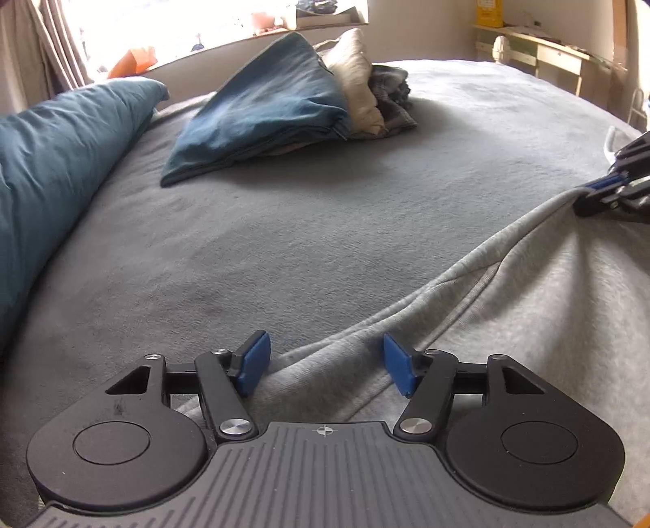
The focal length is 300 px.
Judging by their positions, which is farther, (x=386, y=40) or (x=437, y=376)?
(x=386, y=40)

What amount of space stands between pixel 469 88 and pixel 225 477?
73.1 cm

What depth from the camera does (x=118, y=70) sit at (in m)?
0.968

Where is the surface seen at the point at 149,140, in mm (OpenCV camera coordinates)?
(-352, -248, 493)

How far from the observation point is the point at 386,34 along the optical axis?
4.103 ft

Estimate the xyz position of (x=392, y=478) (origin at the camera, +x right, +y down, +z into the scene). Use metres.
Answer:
(0.012, 0.038, 0.044)

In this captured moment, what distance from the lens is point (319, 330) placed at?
17.2 cm

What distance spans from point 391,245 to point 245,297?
106mm

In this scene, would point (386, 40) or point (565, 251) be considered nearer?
point (565, 251)

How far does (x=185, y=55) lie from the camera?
104.5 centimetres

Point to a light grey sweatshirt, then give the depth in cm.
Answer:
(528, 325), 13.0 cm

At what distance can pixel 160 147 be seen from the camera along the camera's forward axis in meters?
0.443

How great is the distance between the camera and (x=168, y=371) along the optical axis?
0.090 metres

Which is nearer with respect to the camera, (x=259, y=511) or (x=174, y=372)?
(x=259, y=511)

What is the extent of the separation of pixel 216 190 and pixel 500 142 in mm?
351

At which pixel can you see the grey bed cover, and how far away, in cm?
(284, 228), 24.1 cm

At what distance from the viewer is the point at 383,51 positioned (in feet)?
4.284

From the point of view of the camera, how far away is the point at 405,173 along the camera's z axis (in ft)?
0.922

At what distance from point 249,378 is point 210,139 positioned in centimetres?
32.0
